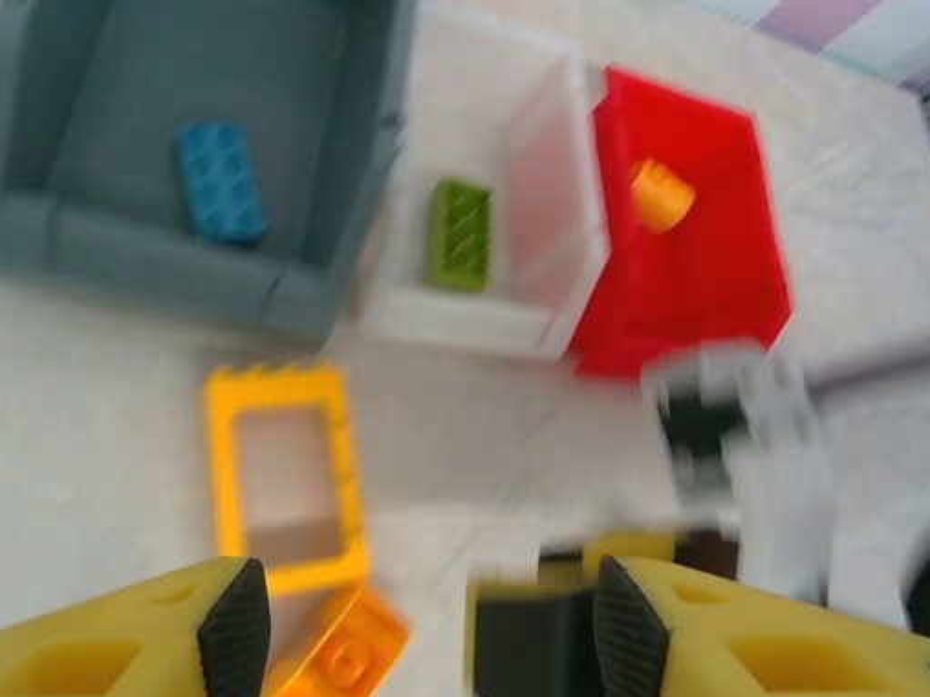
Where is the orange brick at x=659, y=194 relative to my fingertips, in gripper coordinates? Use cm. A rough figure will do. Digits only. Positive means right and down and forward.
(16, 6, 40)

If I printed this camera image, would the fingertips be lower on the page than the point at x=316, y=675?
no

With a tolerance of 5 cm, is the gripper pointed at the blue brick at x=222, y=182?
no

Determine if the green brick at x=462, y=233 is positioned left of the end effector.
no

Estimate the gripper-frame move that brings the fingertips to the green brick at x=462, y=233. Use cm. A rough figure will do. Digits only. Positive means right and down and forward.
(2, 6, 33)

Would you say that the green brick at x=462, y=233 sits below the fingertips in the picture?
no

